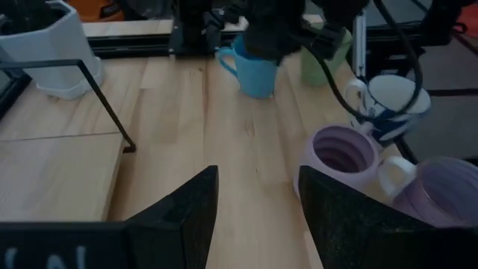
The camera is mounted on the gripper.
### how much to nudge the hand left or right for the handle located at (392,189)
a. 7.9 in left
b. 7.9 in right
b. 7.9 in right

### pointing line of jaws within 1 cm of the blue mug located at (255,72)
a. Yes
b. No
b. No

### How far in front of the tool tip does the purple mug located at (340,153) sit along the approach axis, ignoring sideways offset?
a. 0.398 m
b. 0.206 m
b. 0.206 m

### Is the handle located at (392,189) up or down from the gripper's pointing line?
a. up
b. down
b. down

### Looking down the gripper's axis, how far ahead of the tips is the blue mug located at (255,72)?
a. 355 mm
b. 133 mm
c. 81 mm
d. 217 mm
a. 355 mm

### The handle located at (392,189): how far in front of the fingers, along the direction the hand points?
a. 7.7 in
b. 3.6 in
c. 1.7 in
a. 7.7 in

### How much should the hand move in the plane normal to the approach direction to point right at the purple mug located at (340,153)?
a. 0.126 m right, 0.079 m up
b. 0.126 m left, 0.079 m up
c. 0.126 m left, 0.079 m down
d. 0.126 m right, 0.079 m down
d. 0.126 m right, 0.079 m down

